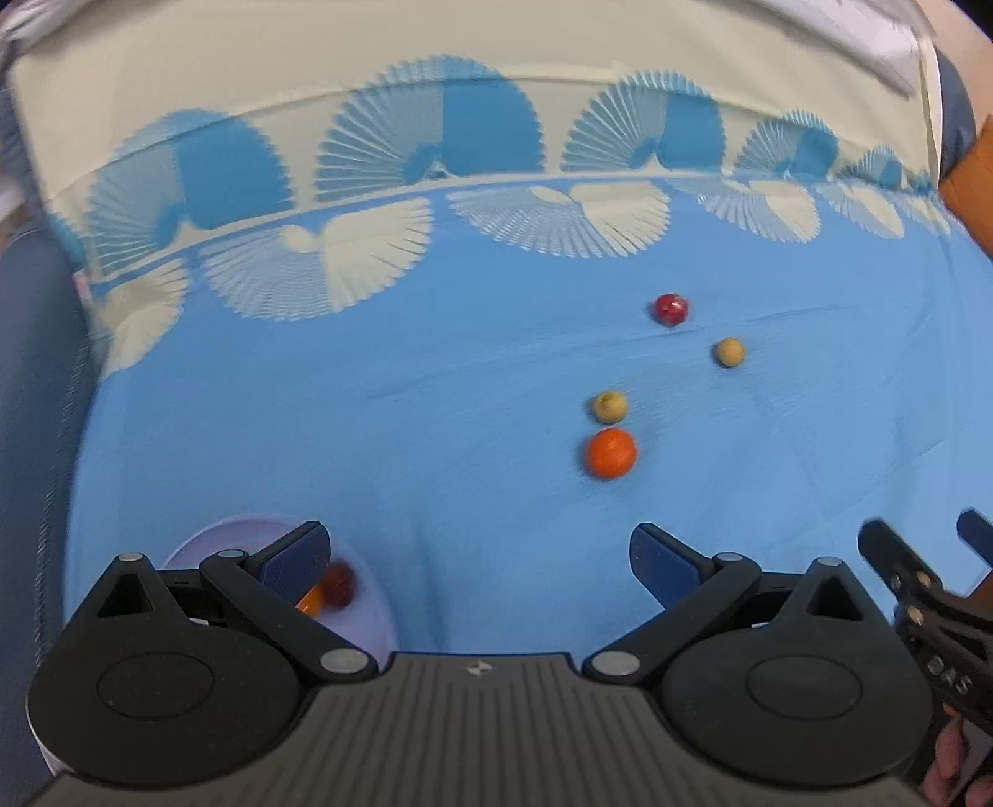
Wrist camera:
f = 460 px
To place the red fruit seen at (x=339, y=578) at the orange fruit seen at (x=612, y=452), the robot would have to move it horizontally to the right in the image.
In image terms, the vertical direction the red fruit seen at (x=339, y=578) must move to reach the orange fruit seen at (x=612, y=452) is up.
